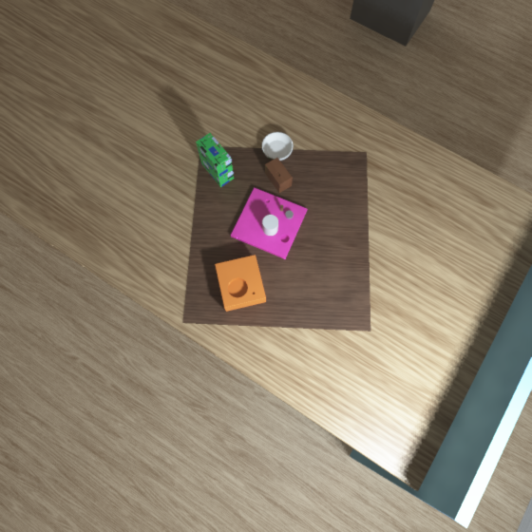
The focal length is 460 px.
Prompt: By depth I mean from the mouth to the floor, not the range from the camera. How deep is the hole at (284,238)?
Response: approx. 9 mm

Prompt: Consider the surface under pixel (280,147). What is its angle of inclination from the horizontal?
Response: approx. 1°

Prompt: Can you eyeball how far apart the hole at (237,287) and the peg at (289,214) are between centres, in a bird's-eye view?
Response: approx. 209 mm

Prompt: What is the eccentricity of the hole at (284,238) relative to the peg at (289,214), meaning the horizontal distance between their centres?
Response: approx. 56 mm

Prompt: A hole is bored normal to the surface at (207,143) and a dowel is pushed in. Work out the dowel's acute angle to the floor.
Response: approx. 90°

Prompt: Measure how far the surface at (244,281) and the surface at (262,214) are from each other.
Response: approx. 169 mm

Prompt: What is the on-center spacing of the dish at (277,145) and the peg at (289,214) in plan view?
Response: approx. 178 mm

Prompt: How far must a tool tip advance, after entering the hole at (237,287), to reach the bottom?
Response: approx. 13 mm

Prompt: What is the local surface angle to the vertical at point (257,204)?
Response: approx. 90°

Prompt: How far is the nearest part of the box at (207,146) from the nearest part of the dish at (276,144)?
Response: approx. 91 mm

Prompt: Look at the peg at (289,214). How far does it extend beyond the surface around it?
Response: approx. 9 mm

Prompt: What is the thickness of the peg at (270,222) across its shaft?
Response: approx. 34 mm

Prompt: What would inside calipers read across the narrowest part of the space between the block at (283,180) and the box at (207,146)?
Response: approx. 74 mm

